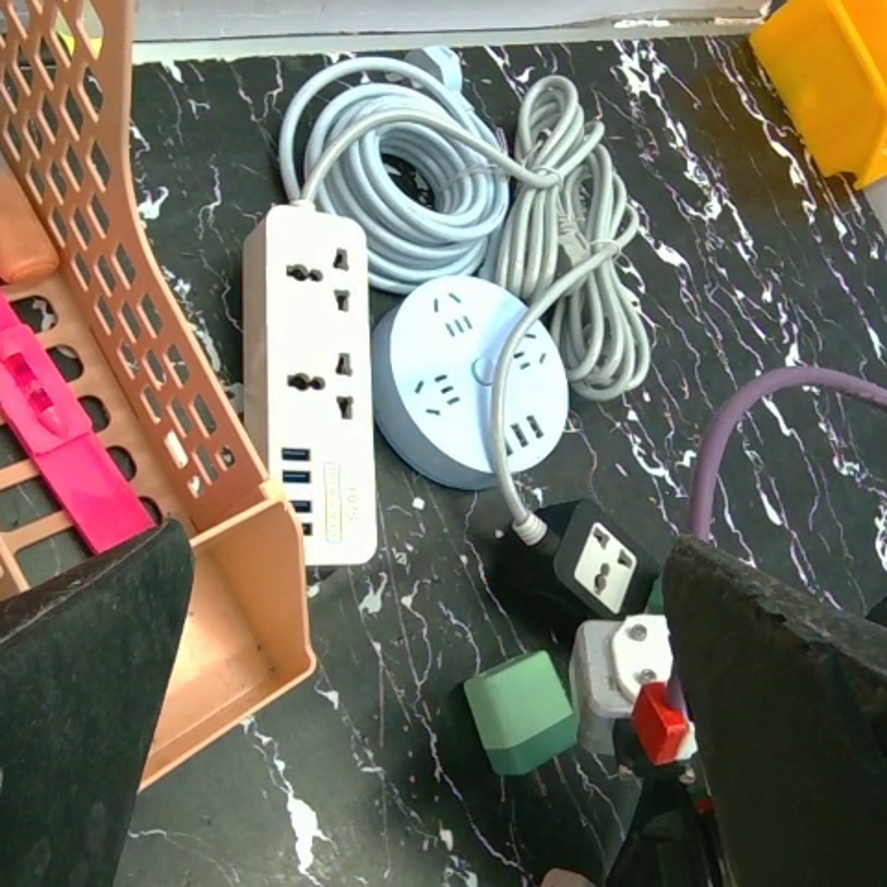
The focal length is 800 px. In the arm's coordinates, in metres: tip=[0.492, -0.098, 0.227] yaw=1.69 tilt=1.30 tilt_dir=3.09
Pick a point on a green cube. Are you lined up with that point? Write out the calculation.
Green cube: pixel (525, 721)
Spot straight below the gripper: (160, 662)
Error right in the picture ≈ 0.159 m
Error up in the picture ≈ -0.020 m
Picture right, in the arm's axes = (cos(yaw), sin(yaw)) = (cos(1.69), sin(1.69)) = (-0.119, 0.993)
Picture up, in the arm's axes = (-sin(yaw), cos(yaw)) = (-0.993, -0.119)
Move = error right * picture right + error up * picture up = 0.159 * (-0.119, 0.993) + (-0.020) * (-0.993, -0.119) = (0.001, 0.160) m
Goal = tip + move = (0.492, -0.098) + (0.001, 0.160) = (0.493, 0.062) m
Distance to move = sqrt(0.001^2 + 0.160^2) = 0.160 m
Lined up (within 0.02 m)? 0.160 >= 0.02, so no
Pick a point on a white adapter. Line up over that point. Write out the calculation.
White adapter: pixel (302, 267)
Spot straight below the gripper: (160, 662)
Error right in the picture ≈ 0.030 m
Error up in the picture ≈ 0.167 m
Picture right, in the arm's axes = (cos(yaw), sin(yaw)) = (cos(1.69), sin(1.69)) = (-0.119, 0.993)
Picture up, in the arm's axes = (-sin(yaw), cos(yaw)) = (-0.993, -0.119)
Move = error right * picture right + error up * picture up = 0.030 * (-0.119, 0.993) + 0.167 * (-0.993, -0.119) = (-0.169, 0.010) m
Goal = tip + move = (0.492, -0.098) + (-0.169, 0.010) = (0.323, -0.088) m
Distance to move = sqrt((-0.169)^2 + 0.010^2) = 0.169 m
Lined up to begin with (within 0.02 m)? 0.169 >= 0.02, so no
